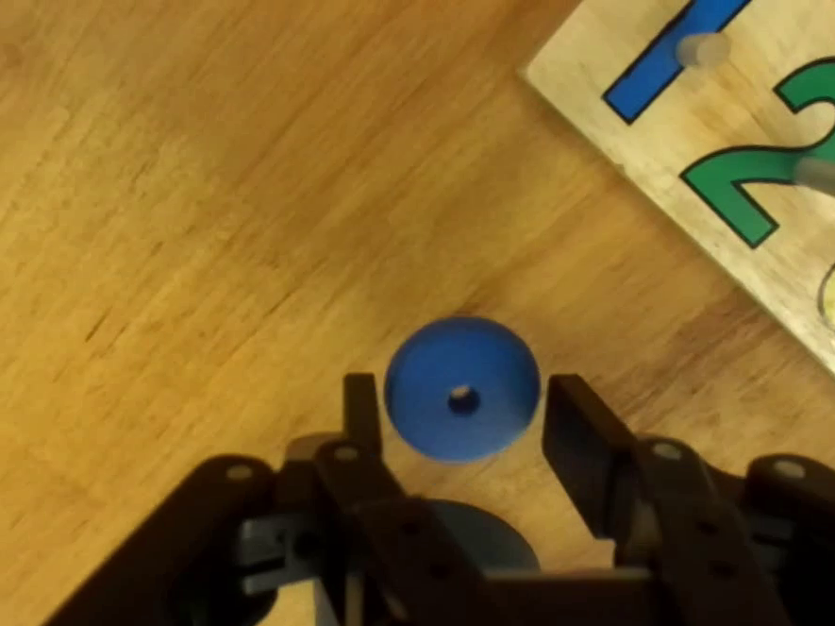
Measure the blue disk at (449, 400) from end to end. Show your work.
True span: about 3.7 cm
Opposite edges: (408, 442), (515, 335)
Span in pixels = sqrt((515 - 408)^2 + (442 - 335)^2) = 151 px
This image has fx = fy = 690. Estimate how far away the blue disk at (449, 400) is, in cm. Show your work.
Distance from the camera = focal length * true span / span in pixels = 690 * 3.7 / 151 = 16.9 cm
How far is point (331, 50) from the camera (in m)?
0.167
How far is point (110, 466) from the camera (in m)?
0.219
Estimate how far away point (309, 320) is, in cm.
19.5
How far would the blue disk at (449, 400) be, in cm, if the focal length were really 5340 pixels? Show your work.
Distance from the camera = focal length * true span / span in pixels = 5340 * 3.7 / 151 = 130.8 cm
